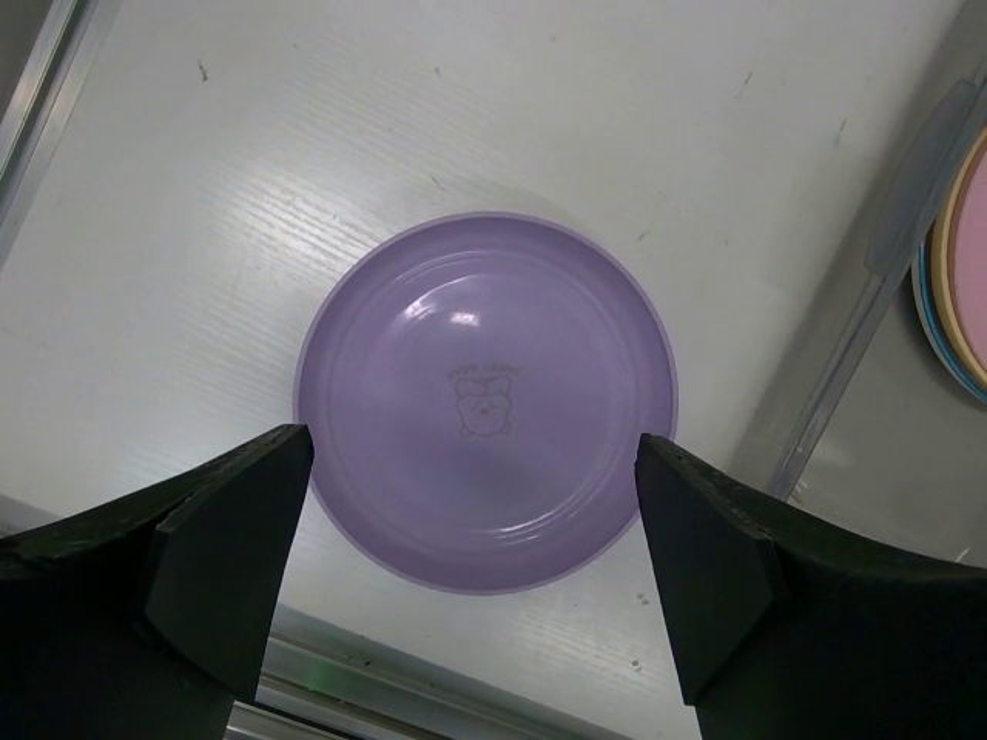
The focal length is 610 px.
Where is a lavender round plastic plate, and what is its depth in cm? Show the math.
Pixel: (488, 369)
Endpoints: (405, 577), (558, 227)
Size in pixels = √((558 - 405)² + (577 - 227)²) = 382 px
Physical size ≈ 19.9 cm
Depth = focal length × physical size / size in pixels = 610 × 19.9 / 382 = 31.8 cm
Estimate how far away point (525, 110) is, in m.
0.320
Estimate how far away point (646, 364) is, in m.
0.329
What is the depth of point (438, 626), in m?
0.346
